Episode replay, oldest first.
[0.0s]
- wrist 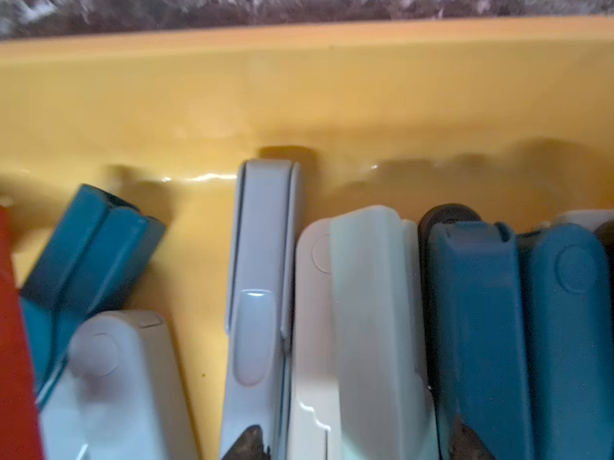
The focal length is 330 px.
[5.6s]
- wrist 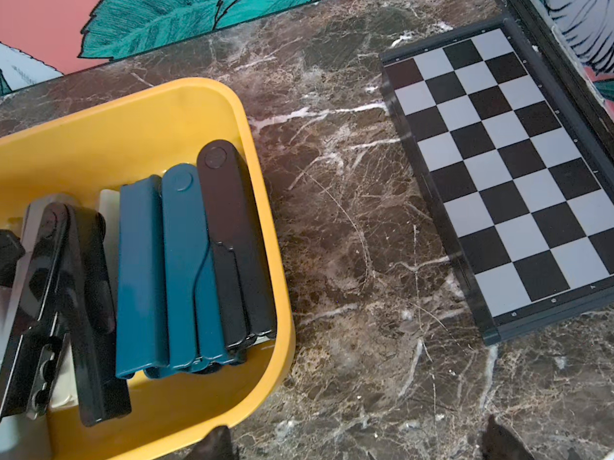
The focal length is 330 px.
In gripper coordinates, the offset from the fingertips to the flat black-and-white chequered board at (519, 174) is 12.3 centimetres to the right, 2.6 centimetres up and 18.6 centimetres forward.
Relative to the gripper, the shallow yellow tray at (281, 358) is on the left.
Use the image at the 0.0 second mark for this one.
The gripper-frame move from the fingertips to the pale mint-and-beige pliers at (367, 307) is 0.4 centimetres to the right, 1.7 centimetres up and 3.7 centimetres forward.
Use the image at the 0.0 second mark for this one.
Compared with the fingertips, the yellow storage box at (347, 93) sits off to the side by 0.4 centimetres to the left.
